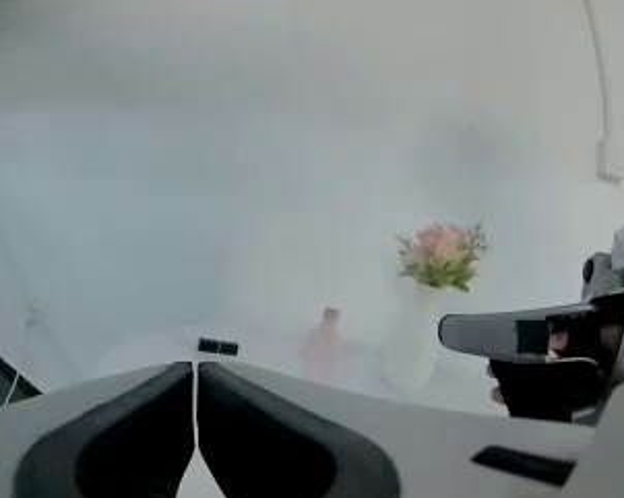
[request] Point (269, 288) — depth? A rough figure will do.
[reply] Approximately 82 centimeters.
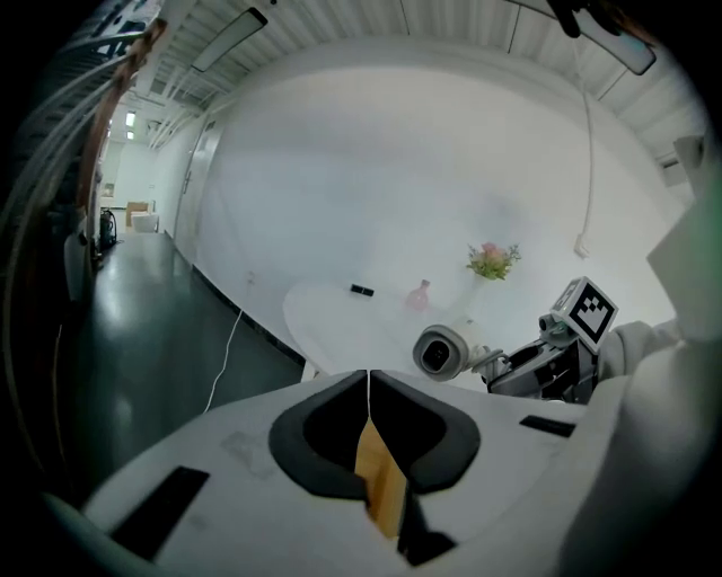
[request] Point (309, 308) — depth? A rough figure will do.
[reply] Approximately 33 centimeters.
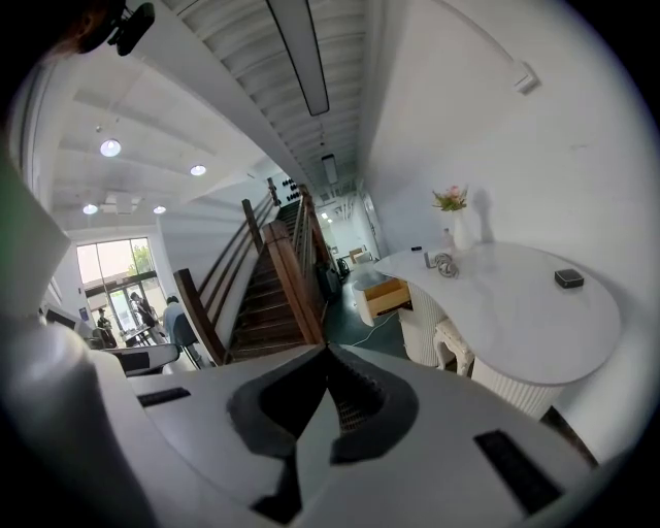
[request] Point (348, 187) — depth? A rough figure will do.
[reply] Approximately 421 centimeters.
